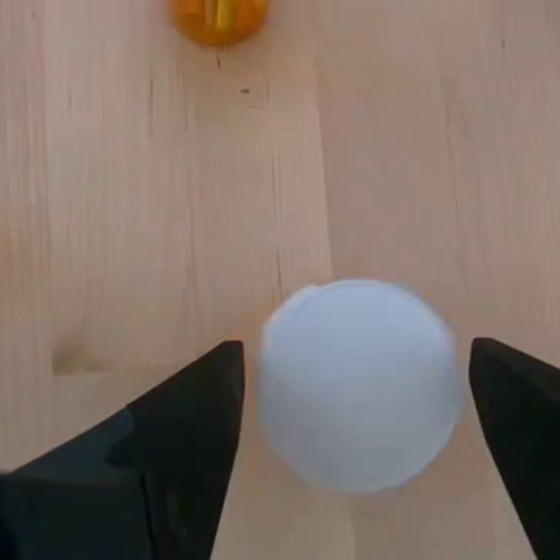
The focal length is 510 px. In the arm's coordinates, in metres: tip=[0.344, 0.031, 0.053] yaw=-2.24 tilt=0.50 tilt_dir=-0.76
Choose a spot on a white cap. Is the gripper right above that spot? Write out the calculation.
White cap: pixel (360, 388)
Going straight down, the gripper lands at: (367, 369)
Error right in the picture: about -0.002 m
Error up in the picture: about -0.004 m
Picture right, in the arm's axes = (cos(yaw), sin(yaw)) = (cos(-2.24), sin(-2.24)) = (-0.620, -0.784)
Picture up, in the arm's axes = (-sin(yaw), cos(yaw)) = (0.784, -0.620)
Move = error right * picture right + error up * picture up = -0.002 * (-0.620, -0.784) + (-0.004) * (0.784, -0.620) = (-0.002, 0.004) m
New position = tip + move = (0.344, 0.031) + (-0.002, 0.004) = (0.342, 0.035) m
Distance to move = sqrt((-0.002)^2 + 0.004^2) = 0.004 m
Lined up (within 0.02 m)? 0.004 < 0.02, so yes
